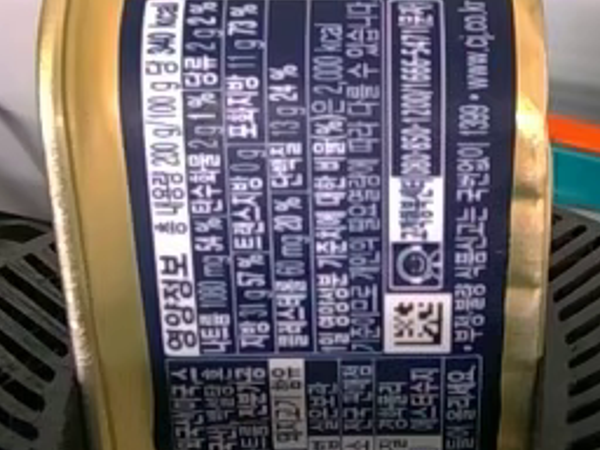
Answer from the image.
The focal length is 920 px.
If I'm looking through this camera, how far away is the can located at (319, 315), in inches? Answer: 3.7 in
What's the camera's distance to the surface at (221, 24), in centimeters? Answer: 8.9 cm
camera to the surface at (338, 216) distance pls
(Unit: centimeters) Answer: 9.2 cm
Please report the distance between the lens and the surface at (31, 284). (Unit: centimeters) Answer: 11.2 cm
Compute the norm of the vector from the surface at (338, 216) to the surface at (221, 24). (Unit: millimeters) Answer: 22 mm
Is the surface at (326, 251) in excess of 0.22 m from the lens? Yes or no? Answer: no
